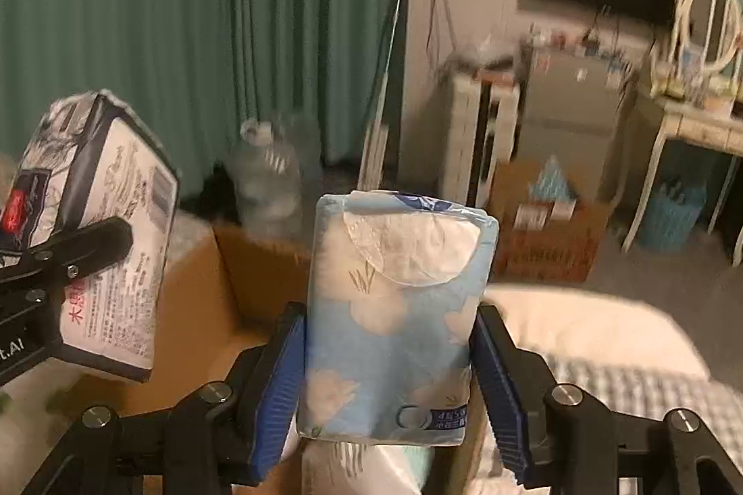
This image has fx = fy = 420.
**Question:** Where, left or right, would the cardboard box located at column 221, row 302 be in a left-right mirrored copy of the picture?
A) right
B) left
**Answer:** A) right

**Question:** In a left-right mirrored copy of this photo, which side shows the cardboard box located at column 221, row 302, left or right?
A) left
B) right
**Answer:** B) right

